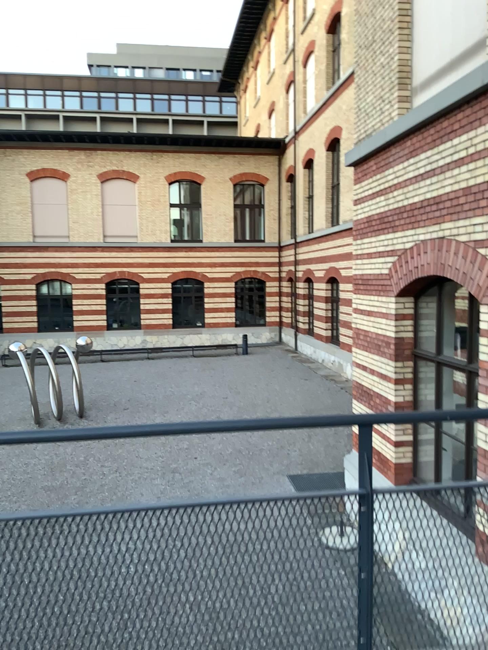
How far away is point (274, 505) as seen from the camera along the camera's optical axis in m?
1.47

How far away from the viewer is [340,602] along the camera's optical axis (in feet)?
4.99

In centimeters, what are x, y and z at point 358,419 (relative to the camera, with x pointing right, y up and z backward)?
(31, -28, -147)

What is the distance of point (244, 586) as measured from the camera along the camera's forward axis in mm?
1470

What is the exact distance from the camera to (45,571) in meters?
1.39

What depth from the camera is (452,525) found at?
1542 mm

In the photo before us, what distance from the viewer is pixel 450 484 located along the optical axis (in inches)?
60.2

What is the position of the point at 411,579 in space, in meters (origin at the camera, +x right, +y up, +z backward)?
(0.48, -0.75, -1.54)

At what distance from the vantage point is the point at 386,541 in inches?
59.9

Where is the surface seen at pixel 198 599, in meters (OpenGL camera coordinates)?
(-0.12, -0.76, -1.45)

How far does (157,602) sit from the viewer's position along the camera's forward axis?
144cm

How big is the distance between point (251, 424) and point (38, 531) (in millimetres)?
619

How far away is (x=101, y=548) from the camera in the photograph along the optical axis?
55.2 inches

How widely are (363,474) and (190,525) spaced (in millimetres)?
492
